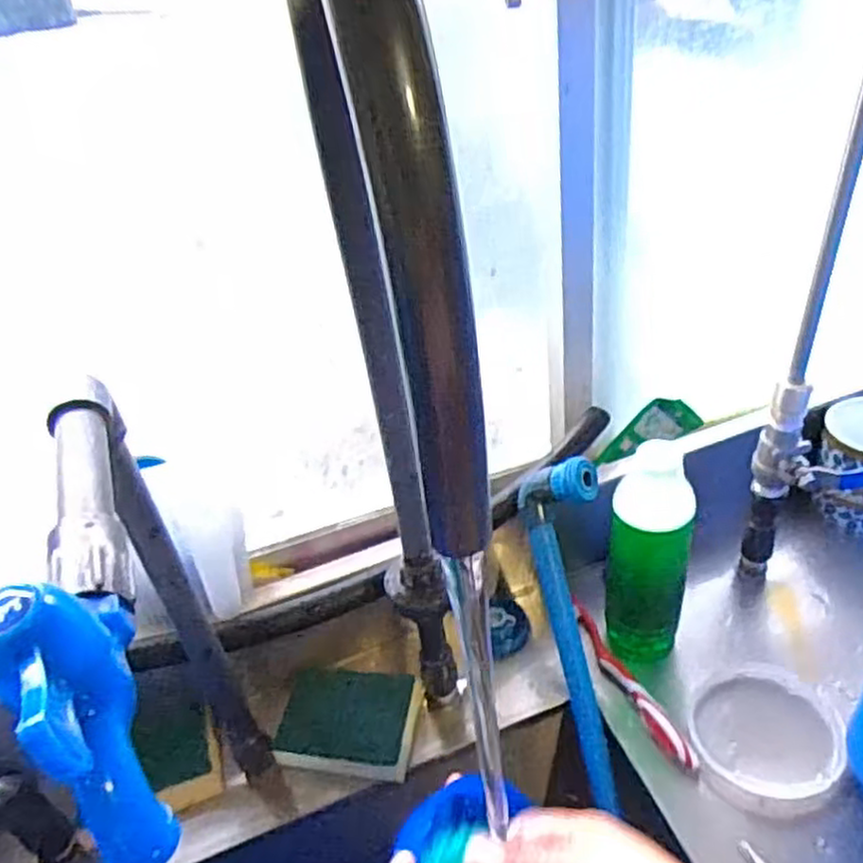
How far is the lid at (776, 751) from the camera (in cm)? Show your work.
Edges: (689, 742), (845, 742)
Actual size ≈ 11.5 cm
Apparent size = 845 - 689 = 156 px
Focal length ≈ 740 px
Distance = focal length × actual size / apparent size = 740 × 11.5 / 156 = 54.6 cm
